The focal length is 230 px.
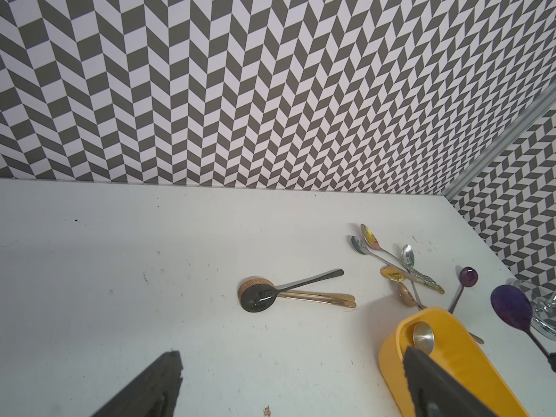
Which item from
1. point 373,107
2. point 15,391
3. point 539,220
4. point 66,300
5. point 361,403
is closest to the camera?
point 15,391

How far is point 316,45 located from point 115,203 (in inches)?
16.41

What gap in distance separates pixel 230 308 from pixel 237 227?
0.505ft

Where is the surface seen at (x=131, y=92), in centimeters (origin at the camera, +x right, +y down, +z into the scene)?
(-21.4, -15.7, 34.8)

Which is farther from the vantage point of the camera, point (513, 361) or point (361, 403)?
point (513, 361)

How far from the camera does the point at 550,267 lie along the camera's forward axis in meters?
0.64

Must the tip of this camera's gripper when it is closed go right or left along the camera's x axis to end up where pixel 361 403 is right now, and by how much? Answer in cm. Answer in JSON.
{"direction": "right", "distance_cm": 11.7}

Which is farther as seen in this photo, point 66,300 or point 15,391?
point 66,300

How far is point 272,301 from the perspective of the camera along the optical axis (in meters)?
0.37

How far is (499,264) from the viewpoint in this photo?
2.251ft

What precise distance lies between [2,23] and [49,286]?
28.7cm

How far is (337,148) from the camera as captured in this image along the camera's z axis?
545 millimetres

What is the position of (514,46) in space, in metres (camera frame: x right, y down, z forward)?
(0.485, -0.314, 0.499)

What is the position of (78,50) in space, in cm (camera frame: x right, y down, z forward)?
(-25.0, -18.4, 30.2)

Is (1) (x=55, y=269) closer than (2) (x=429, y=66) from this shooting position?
Yes

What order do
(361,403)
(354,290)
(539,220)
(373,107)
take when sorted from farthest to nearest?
(539,220)
(373,107)
(354,290)
(361,403)

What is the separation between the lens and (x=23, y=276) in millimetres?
293

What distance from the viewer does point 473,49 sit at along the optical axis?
1.560 ft

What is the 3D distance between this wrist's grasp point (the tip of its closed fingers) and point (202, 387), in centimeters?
25.3

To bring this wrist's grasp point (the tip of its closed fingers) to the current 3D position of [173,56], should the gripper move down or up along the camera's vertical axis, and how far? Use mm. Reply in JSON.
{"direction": "up", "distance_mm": 252}

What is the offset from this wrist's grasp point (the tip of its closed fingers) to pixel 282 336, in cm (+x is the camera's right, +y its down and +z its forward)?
(0.7, 12.7, 25.2)

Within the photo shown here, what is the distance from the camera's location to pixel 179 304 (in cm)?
32.8

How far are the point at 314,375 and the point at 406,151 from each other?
0.56 m

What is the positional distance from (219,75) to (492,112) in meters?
0.70

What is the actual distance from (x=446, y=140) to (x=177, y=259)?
2.391 feet

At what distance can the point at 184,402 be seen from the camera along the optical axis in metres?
0.26

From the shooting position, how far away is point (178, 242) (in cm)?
39.2
